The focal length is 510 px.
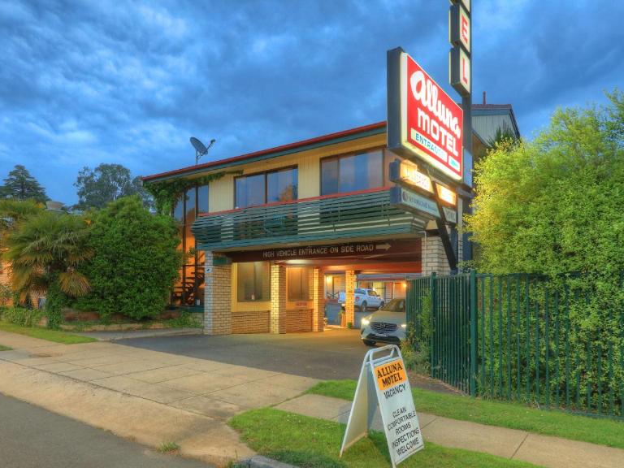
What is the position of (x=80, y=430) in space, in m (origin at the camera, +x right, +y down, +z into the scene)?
(-2.76, 2.34, 6.00)

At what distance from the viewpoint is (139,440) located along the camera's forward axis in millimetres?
5675

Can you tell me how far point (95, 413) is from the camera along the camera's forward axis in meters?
6.68

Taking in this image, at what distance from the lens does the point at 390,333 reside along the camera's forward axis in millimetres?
13699

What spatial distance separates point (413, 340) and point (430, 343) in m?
1.05

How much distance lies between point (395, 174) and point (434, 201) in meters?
1.46

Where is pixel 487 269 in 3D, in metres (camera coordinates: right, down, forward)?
(2.53, 0.51, 7.45)

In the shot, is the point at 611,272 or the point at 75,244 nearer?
the point at 611,272

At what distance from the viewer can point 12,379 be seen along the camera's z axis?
28.0 ft

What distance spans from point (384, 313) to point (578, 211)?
345 inches

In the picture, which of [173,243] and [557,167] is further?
[173,243]

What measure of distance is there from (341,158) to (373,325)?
16.3 ft

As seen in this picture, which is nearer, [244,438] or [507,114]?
[244,438]

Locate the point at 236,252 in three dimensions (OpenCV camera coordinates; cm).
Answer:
(-263, 63, 1756)

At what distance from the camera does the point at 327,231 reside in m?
13.9

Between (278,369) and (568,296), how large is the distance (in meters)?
5.75

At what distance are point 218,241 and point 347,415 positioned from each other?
36.5 feet

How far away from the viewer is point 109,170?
62.1 metres

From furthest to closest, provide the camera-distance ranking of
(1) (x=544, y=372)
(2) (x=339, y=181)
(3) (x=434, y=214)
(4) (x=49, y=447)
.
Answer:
(2) (x=339, y=181)
(3) (x=434, y=214)
(1) (x=544, y=372)
(4) (x=49, y=447)

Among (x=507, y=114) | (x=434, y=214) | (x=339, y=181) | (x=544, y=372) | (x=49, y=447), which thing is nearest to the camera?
(x=49, y=447)

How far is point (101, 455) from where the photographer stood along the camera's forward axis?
5.11 meters

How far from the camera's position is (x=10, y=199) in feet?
58.2

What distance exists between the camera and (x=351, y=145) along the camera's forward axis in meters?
14.6
